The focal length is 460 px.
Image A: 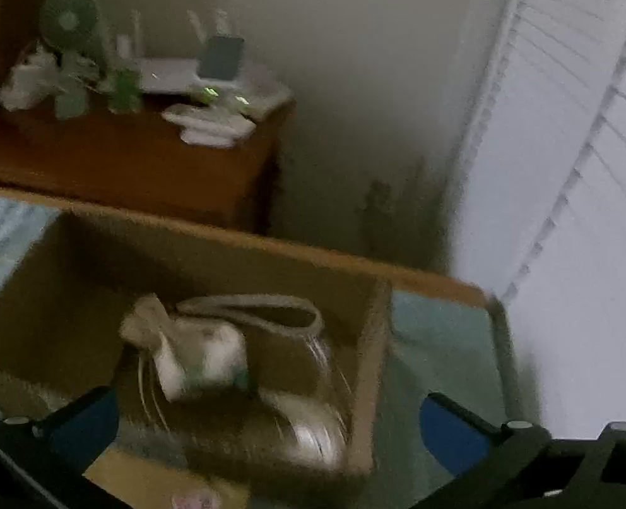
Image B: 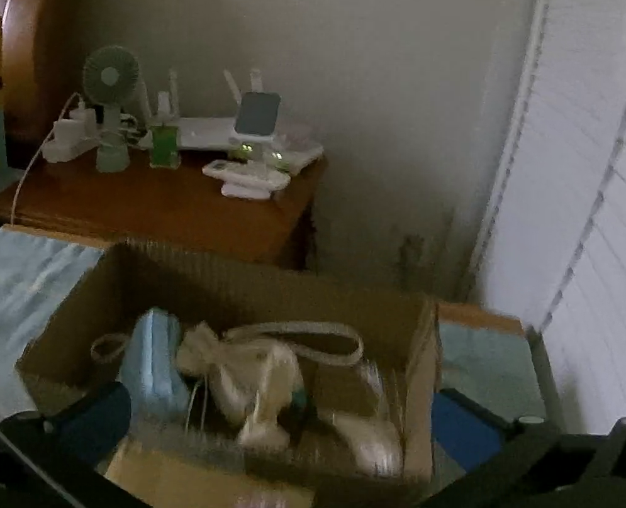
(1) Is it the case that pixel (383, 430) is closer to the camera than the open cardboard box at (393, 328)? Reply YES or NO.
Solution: YES
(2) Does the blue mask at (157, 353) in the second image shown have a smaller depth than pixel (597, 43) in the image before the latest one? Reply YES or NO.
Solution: YES
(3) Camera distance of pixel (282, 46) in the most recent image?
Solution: 82.1 centimetres
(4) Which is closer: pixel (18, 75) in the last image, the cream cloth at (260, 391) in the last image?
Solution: the cream cloth at (260, 391) in the last image
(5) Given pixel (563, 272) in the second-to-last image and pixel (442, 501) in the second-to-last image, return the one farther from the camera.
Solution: pixel (563, 272) in the second-to-last image
